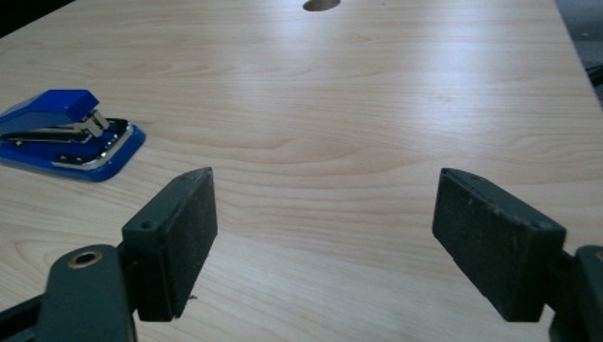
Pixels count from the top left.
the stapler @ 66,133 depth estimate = 9 in
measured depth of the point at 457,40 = 11 in
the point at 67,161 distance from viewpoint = 9 in
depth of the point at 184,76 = 13 in
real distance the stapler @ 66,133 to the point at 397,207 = 10 in
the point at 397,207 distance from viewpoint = 7 in
